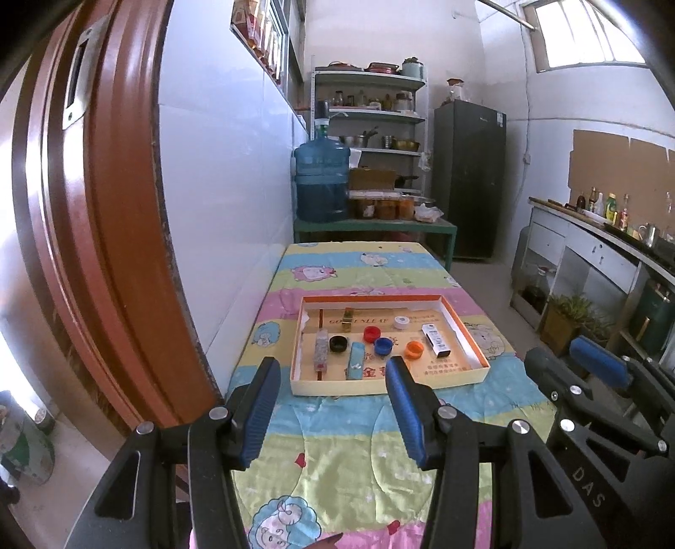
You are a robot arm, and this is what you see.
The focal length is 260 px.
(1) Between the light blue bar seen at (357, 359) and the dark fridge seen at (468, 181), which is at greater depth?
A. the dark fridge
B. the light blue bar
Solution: A
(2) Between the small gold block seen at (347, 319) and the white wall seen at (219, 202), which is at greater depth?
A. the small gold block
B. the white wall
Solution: A
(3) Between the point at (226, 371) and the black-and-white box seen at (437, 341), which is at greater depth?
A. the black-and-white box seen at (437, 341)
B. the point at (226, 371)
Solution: A
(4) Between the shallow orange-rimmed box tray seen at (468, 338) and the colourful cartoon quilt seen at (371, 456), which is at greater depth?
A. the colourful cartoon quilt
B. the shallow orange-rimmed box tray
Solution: B
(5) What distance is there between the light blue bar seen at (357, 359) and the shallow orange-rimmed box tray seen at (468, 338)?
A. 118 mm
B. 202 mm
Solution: B
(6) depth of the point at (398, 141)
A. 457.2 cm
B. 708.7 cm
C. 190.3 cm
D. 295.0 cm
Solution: C
